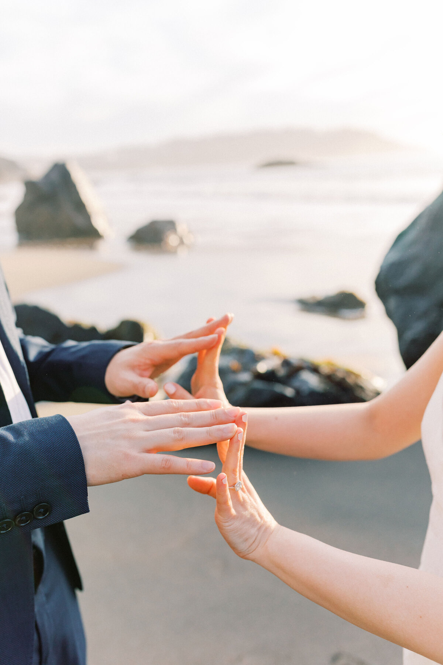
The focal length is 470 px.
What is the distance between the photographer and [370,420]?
1.49m

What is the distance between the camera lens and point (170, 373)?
4.61m

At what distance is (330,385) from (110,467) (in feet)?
9.70

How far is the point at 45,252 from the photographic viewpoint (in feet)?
39.9

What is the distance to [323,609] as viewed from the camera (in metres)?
2.09

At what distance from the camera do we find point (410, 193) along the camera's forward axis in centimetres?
1628

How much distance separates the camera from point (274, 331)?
6312mm

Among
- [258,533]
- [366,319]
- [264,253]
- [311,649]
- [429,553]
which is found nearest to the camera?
[258,533]

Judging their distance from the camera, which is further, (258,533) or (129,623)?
(129,623)

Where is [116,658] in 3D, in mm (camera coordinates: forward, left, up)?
(1924, 430, -1326)

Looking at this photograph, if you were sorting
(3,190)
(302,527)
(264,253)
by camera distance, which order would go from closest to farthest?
(302,527) → (264,253) → (3,190)

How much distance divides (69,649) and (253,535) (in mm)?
664

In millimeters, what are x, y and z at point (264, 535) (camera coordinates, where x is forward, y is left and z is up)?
(1087, -98, -468)

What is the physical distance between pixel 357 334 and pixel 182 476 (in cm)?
389

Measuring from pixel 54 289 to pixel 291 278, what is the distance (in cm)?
440

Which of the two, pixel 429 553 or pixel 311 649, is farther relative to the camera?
pixel 311 649

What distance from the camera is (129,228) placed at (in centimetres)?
1489

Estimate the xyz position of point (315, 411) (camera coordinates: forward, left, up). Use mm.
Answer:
(1535, -307, -258)

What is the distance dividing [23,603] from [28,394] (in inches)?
19.2

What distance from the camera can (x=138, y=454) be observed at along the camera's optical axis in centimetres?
93

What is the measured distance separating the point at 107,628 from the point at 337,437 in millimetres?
1393

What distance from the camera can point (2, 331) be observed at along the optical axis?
3.90 ft
